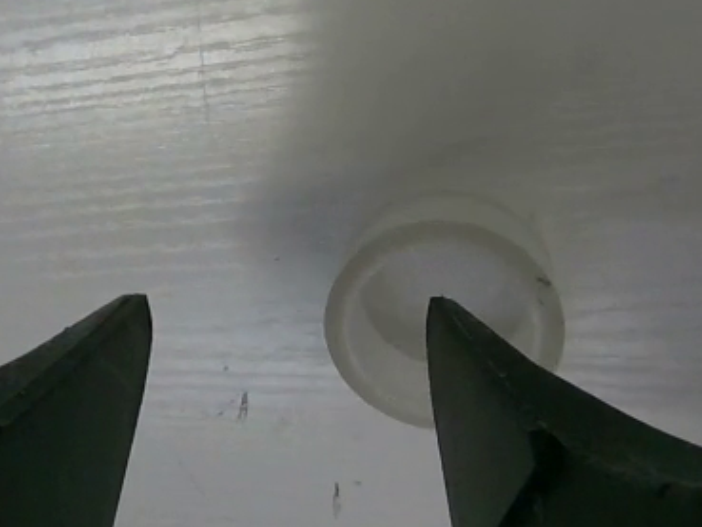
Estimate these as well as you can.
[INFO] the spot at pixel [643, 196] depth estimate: 0.164 m
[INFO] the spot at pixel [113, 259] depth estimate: 0.190 m
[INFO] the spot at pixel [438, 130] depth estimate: 0.165 m
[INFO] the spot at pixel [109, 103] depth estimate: 0.173 m
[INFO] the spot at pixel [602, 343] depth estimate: 0.179 m
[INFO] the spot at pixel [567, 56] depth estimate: 0.155 m
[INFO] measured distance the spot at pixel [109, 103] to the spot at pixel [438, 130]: 0.078 m
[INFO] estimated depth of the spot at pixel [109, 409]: 0.120 m
